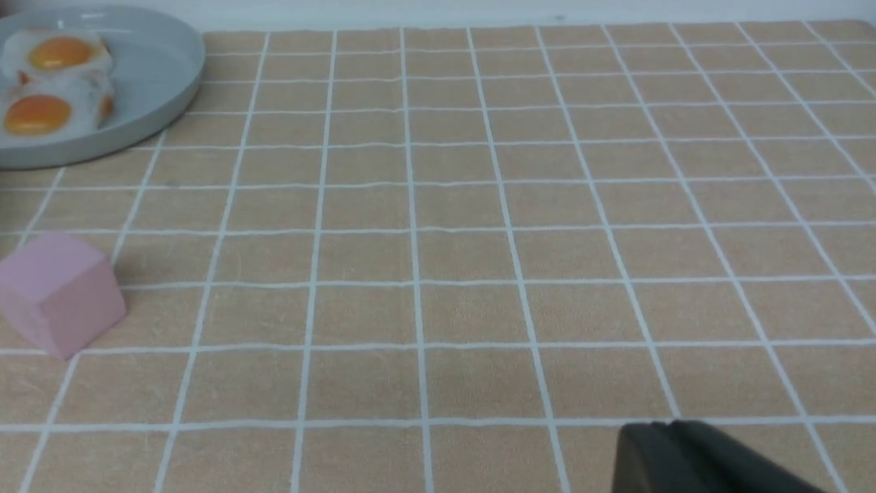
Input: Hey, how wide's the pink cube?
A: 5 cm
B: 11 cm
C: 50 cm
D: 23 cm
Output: A: 5 cm
